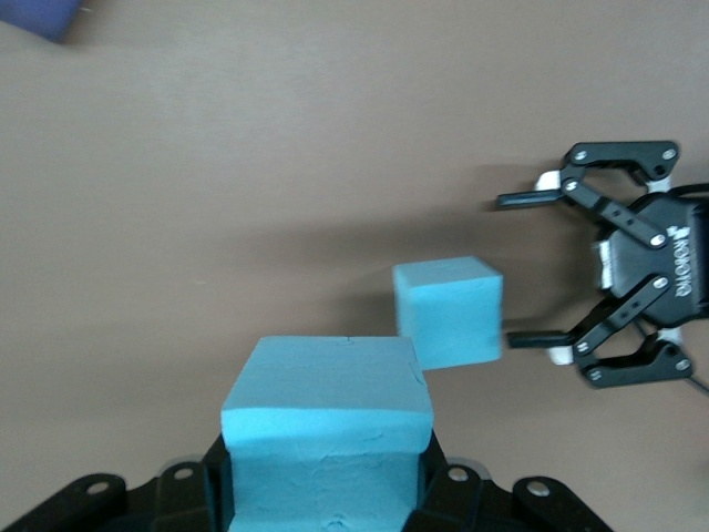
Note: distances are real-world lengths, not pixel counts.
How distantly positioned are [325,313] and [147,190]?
0.155m

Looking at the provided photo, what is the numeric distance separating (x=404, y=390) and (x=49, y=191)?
294 mm

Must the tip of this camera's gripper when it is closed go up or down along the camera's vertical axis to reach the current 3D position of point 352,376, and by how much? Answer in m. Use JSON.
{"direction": "up", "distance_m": 0.028}

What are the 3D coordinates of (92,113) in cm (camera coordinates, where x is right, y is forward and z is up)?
(-17.8, 28.5, 10.5)

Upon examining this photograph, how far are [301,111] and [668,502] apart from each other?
488 millimetres

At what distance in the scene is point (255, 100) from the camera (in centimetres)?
29.2

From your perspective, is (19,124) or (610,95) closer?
(19,124)

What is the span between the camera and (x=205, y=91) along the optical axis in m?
0.288

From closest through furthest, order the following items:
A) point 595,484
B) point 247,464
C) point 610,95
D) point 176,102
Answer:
point 247,464
point 176,102
point 610,95
point 595,484

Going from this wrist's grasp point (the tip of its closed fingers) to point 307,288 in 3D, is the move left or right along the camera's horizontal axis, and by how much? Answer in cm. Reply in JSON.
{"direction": "left", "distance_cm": 2.8}

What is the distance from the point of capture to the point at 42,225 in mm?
299

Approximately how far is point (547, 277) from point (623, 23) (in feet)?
0.614

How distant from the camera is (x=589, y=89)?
1.011ft

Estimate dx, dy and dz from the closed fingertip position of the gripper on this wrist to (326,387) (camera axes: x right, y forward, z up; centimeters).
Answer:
(0.0, -3.1, 2.6)

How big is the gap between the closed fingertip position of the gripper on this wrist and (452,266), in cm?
16.5

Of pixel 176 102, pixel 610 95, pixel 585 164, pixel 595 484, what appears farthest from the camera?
pixel 595 484

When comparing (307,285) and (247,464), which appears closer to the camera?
(247,464)

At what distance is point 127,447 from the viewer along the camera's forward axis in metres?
0.347

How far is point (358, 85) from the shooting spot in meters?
0.295

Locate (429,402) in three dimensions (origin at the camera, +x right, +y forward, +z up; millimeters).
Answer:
(21, 128, -39)

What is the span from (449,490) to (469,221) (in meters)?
0.245

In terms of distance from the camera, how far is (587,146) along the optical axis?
10.42 inches

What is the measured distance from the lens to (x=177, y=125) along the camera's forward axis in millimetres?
291

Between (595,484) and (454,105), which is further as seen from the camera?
(595,484)

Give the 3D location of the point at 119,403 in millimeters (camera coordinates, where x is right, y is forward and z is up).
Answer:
(-189, 337, -105)

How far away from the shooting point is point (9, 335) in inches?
12.43

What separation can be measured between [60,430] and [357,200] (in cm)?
29.7
